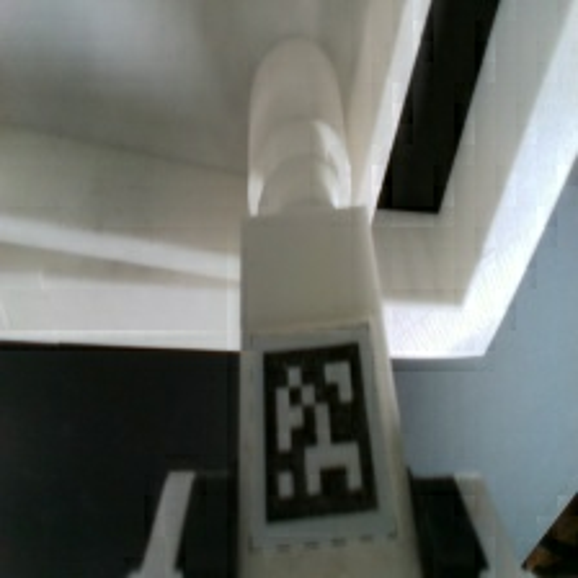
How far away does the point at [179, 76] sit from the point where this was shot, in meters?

Approximately 0.139 meters.

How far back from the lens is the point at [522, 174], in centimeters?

Depth: 13.1 centimeters.

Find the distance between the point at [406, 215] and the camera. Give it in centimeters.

It's 17.4 centimeters away.

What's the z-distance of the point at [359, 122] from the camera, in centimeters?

It's roughly 13.6 centimeters from the lens.

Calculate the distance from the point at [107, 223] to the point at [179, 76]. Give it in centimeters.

It comes to 3.7 centimeters.

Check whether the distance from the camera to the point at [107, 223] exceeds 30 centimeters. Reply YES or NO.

NO

